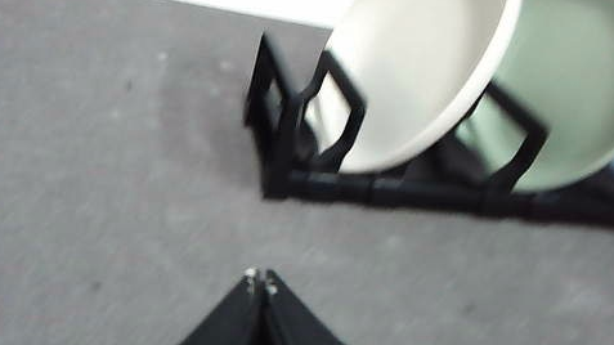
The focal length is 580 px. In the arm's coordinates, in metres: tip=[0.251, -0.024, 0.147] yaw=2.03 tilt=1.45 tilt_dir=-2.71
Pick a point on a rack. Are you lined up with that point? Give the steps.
Rack: pixel (447, 178)
Where the gripper would land, going straight down: below the image
Gap right in the image ~ 0.174 m
Gap up in the image ~ 0.305 m
Image right, in the arm's axes = (cos(yaw), sin(yaw)) = (cos(2.03), sin(2.03)) = (-0.443, 0.896)
Image up, in the arm's axes = (-sin(yaw), cos(yaw)) = (-0.896, -0.443)
Move = gap right * image right + gap up * image up = 0.174 * (-0.443, 0.896) + 0.305 * (-0.896, -0.443) = (-0.350, 0.021) m
New position = tip + move = (0.251, -0.024) + (-0.350, 0.021) = (-0.099, -0.003) m
Length of the move = sqrt((-0.350)**2 + 0.021**2) = 0.351 m
Lined up (within 0.02 m)? 0.351 >= 0.02, so no
